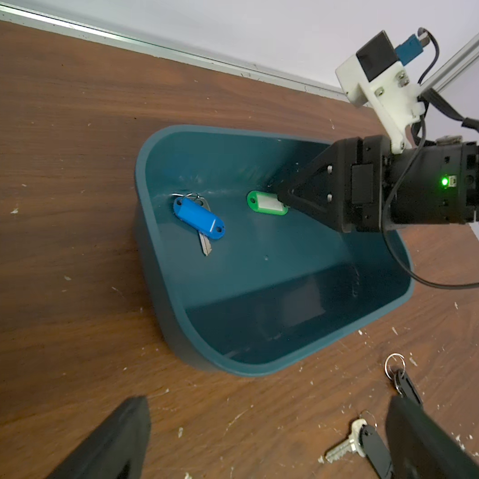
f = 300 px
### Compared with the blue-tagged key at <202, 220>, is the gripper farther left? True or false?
False

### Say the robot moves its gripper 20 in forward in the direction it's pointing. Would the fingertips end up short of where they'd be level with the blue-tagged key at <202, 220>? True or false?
False

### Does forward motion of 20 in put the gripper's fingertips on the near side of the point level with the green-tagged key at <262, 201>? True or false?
False

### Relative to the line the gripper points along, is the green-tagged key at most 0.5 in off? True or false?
False

